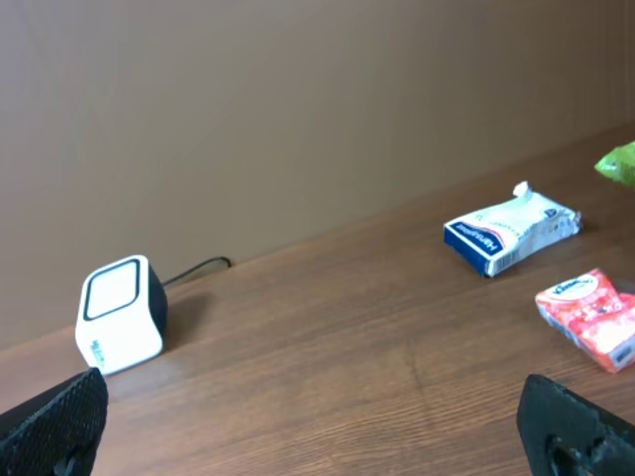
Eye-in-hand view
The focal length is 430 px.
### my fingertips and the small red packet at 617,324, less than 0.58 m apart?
Yes

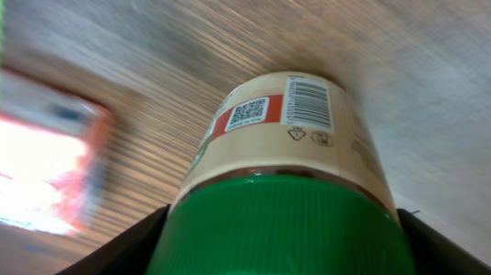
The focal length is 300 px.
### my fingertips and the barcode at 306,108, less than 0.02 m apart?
No

